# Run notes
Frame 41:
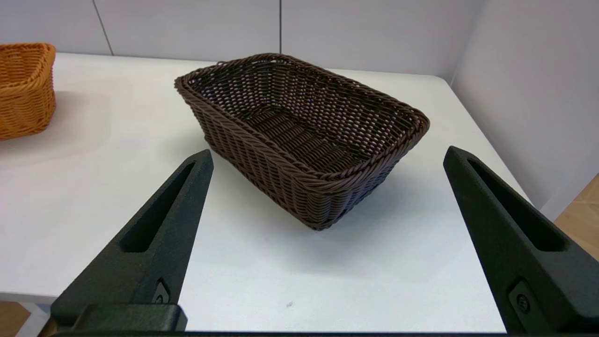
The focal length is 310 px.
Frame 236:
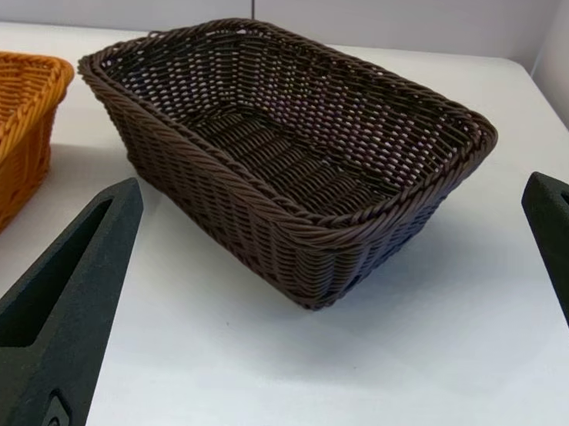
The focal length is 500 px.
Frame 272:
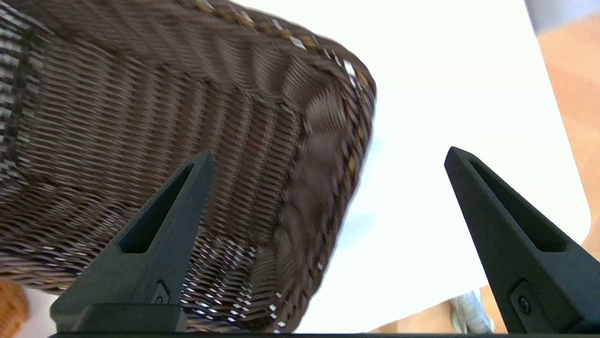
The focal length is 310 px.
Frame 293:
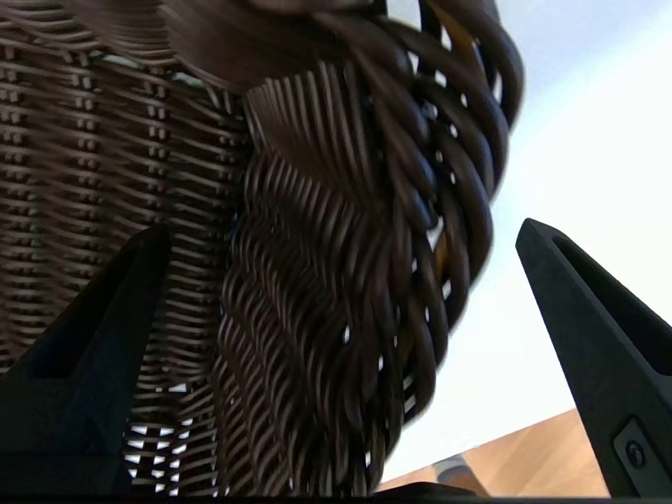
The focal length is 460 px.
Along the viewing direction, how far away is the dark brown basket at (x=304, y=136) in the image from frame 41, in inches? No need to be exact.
20 inches
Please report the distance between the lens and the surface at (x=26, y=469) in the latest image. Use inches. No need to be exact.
2 inches
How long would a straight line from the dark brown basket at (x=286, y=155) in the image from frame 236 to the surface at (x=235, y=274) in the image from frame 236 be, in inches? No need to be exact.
7 inches
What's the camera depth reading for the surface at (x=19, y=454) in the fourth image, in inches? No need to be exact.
2 inches
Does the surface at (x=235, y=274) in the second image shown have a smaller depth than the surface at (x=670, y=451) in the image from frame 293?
no
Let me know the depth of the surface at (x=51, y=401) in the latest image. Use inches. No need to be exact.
3 inches
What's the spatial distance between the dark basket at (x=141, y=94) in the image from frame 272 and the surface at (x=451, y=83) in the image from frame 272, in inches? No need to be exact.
14 inches
